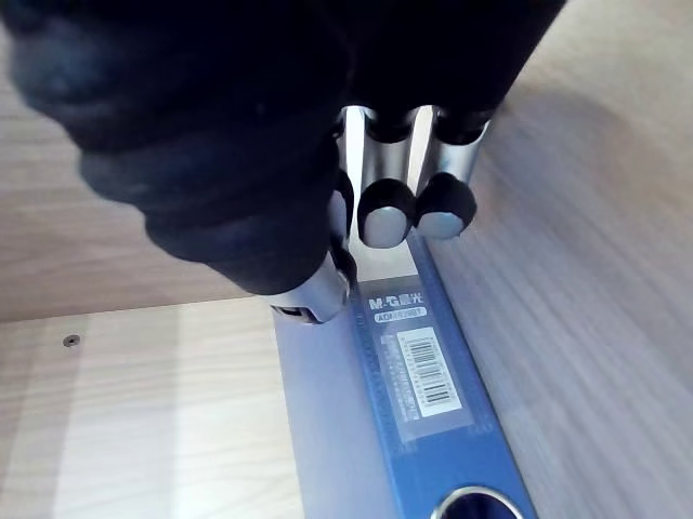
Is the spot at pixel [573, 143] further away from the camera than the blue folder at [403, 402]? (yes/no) No.
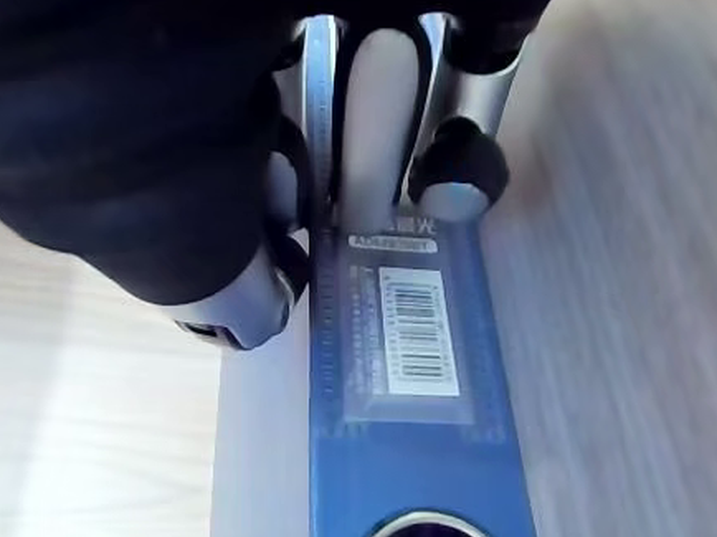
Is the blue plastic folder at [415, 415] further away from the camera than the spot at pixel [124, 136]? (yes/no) Yes.
